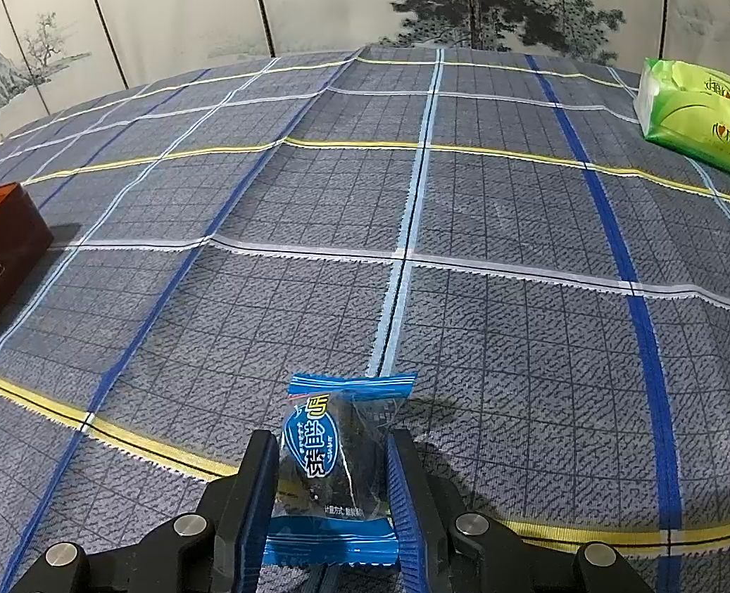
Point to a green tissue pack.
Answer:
(712, 125)

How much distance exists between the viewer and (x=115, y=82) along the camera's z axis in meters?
1.065

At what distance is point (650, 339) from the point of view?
146mm

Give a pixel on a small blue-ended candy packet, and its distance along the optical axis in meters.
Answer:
[331, 466], 0.100 meters

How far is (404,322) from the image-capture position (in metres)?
0.164

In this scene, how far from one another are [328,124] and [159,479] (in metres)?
0.263

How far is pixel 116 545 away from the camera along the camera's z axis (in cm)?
10.7

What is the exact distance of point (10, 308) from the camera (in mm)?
201

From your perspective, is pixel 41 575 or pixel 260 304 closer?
pixel 41 575

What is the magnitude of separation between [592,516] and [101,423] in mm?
176

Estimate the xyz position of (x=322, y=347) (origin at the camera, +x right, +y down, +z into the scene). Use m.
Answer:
(-0.016, 0.019, 0.160)

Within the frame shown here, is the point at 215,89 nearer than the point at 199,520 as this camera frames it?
No

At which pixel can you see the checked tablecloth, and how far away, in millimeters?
(504, 311), 163 millimeters

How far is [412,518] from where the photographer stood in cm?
7.5

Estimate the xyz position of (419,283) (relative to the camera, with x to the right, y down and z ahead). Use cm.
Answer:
(2.2, -0.6, 17.9)

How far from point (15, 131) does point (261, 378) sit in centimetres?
88.0

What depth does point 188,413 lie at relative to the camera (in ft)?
0.468

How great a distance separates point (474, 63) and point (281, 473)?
1.455ft

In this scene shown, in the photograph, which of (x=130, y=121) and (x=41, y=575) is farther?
(x=130, y=121)

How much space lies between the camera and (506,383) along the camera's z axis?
5.54 inches
